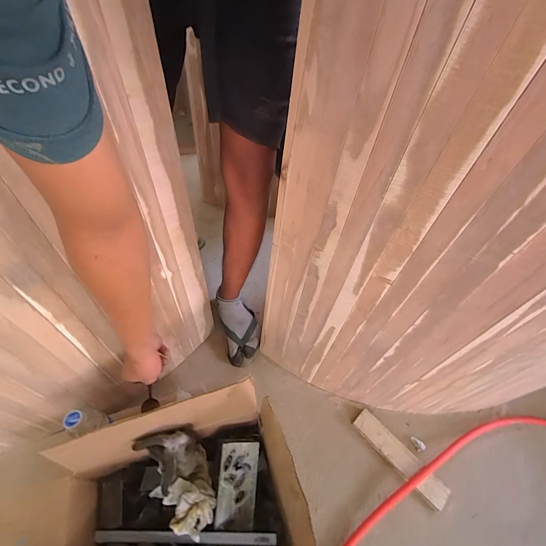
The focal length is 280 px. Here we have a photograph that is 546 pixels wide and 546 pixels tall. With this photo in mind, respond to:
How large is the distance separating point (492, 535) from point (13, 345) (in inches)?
37.71

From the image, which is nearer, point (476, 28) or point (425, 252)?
point (476, 28)

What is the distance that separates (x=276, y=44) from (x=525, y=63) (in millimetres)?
337

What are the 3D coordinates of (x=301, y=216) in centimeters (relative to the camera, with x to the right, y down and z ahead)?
(4.0, -8.1, 40.6)

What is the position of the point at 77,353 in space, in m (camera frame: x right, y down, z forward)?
(-0.339, 0.139, 0.493)

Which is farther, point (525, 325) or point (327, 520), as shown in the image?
point (327, 520)

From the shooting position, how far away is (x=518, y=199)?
0.883ft

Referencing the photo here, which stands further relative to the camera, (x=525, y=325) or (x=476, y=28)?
(x=525, y=325)

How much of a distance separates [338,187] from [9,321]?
1.525 ft

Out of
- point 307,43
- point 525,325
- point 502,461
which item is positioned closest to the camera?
point 307,43

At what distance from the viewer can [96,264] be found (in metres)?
0.288

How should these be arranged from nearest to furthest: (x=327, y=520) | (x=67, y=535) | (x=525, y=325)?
(x=525, y=325)
(x=67, y=535)
(x=327, y=520)

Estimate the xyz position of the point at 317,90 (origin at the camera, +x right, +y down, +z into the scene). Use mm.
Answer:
(45, -184, 287)

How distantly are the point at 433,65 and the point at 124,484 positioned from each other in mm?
823

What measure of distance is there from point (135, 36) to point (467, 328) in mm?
561

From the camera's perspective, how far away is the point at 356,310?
0.476 meters

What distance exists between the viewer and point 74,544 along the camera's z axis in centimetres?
46.0

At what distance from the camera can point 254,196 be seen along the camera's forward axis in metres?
0.548

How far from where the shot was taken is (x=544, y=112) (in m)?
0.219

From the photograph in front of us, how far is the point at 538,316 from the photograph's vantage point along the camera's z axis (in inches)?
15.02

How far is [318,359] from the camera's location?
661mm

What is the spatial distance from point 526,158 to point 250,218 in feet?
1.448

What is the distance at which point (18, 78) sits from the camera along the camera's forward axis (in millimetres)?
152
